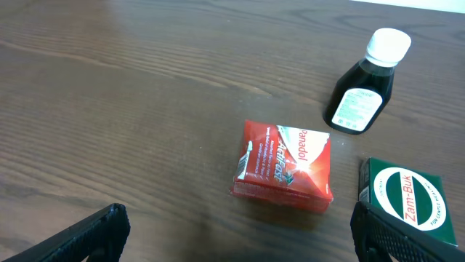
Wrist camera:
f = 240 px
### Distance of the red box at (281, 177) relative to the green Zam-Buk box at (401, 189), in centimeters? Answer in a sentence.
Measured point to point, the green Zam-Buk box at (401, 189) and the red box at (281, 177) are 10.4 centimeters apart.

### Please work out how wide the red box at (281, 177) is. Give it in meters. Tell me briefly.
The red box at (281, 177) has a width of 0.079 meters.

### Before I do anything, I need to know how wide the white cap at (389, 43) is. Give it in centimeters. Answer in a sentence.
The width across the white cap at (389, 43) works out to 3.0 centimeters.

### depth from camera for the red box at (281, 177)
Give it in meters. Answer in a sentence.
From the viewpoint of this photo, the red box at (281, 177) is 0.200 meters away.

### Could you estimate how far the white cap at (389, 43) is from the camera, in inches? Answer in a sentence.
The range from the camera to the white cap at (389, 43) is 7.7 inches.

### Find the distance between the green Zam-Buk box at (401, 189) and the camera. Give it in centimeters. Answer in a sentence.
From the lens, the green Zam-Buk box at (401, 189) is about 20.1 centimeters away.

